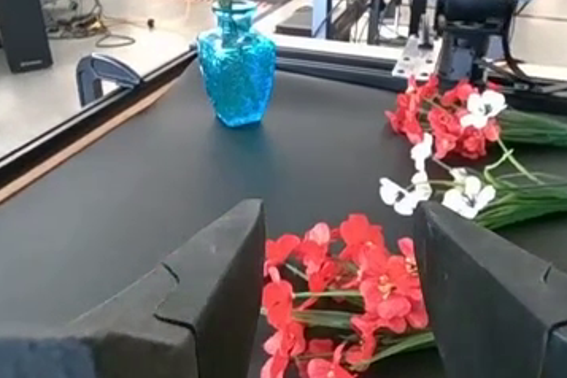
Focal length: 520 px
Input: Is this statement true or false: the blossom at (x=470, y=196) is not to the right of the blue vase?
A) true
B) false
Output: B
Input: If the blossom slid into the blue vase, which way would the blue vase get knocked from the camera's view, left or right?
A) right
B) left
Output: B
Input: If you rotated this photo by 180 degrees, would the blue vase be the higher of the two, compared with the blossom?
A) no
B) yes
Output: A
